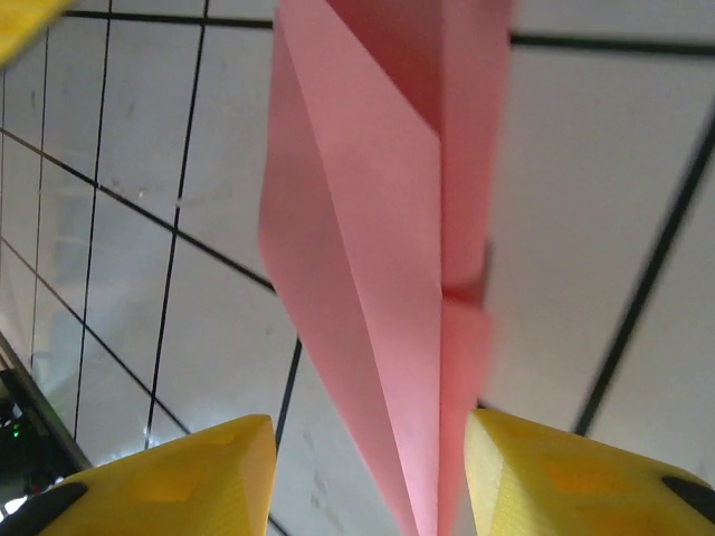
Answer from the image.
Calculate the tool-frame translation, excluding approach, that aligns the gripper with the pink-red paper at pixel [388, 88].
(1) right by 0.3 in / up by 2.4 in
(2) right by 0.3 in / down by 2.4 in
(1) right by 0.3 in / up by 2.4 in

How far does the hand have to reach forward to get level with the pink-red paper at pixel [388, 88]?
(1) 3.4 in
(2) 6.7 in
(1) 3.4 in

